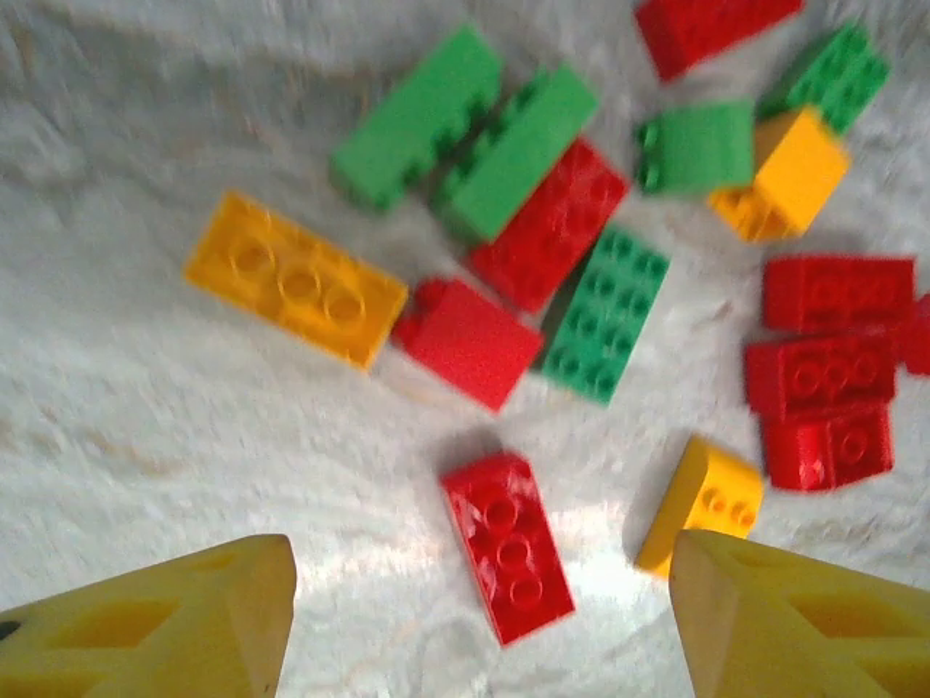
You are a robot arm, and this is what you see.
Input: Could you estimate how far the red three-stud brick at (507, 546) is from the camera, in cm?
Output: Roughly 21.0 centimetres from the viewpoint.
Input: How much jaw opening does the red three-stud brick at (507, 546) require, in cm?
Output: Something like 3.2 centimetres.
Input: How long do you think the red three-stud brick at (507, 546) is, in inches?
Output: About 2.6 inches.
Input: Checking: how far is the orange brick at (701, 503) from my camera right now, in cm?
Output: I'd estimate 23.4 centimetres.
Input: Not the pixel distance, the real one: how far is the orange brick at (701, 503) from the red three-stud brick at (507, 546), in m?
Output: 0.085 metres
